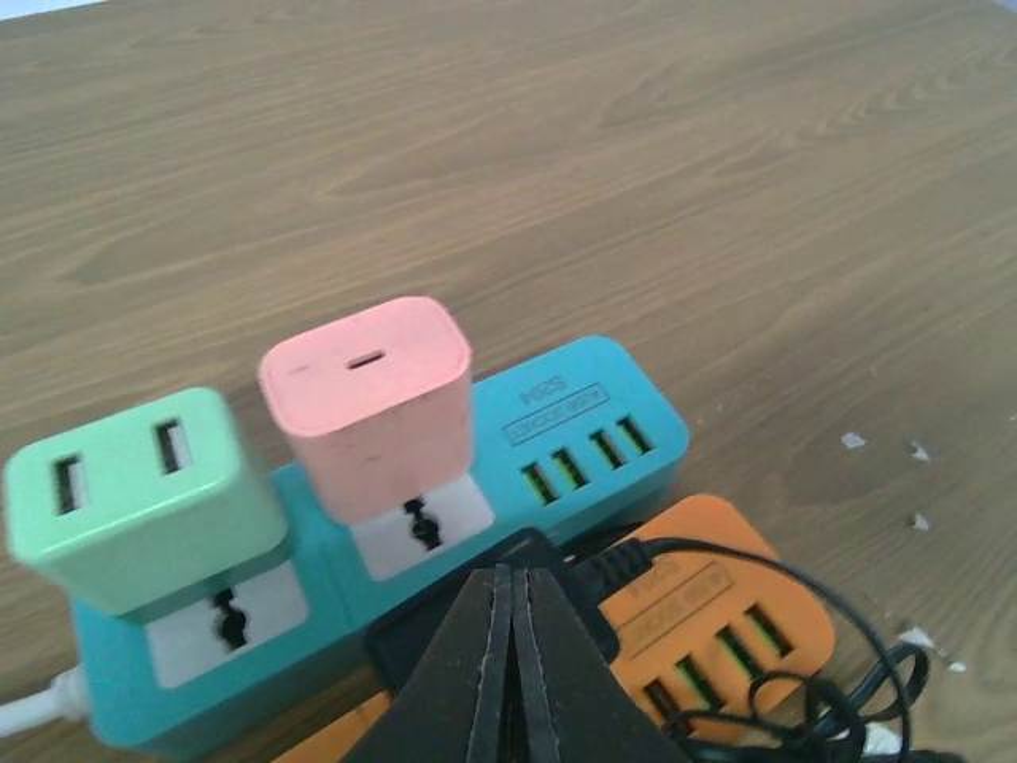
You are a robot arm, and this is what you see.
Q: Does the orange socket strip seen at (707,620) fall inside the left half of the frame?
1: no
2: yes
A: 1
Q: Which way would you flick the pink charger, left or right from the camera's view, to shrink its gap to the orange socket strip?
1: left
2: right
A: 2
